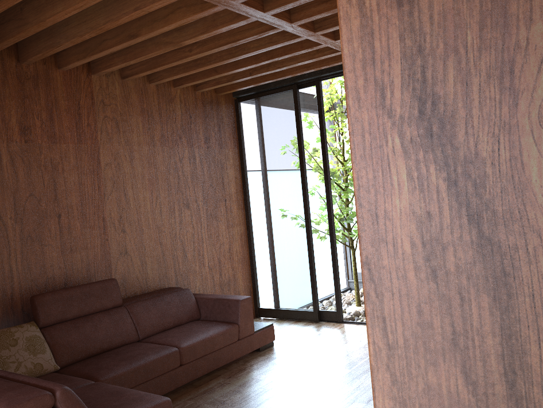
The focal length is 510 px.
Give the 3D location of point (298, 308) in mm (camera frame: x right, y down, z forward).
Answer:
(268, 1023, 4983)

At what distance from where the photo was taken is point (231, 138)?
5.19 m

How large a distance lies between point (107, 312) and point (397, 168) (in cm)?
358

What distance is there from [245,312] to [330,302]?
1.15 meters

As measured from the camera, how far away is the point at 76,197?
3.74 meters

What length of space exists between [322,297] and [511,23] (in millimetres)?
4738

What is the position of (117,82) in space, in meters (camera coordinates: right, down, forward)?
(-1.23, -0.97, 4.11)

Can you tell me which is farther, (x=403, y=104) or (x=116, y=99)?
(x=116, y=99)

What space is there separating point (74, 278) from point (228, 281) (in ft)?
5.48

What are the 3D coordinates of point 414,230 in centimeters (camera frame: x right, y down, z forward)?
(8, 1, 28)

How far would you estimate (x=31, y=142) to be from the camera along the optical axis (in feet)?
11.5

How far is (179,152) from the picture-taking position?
4599mm

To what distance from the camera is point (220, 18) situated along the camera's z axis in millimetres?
3136

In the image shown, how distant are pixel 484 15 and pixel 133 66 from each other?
13.5ft

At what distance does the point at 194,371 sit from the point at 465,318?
3.45 meters

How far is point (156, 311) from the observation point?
3.83m

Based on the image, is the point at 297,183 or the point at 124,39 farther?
the point at 297,183

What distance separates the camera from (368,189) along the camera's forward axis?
30 centimetres

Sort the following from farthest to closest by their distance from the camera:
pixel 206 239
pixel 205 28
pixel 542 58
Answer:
1. pixel 206 239
2. pixel 205 28
3. pixel 542 58

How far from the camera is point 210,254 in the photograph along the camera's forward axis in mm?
4825

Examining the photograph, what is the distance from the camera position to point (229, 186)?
5.12 m

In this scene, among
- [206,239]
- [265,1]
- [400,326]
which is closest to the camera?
[400,326]

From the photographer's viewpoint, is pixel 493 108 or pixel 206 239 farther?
pixel 206 239
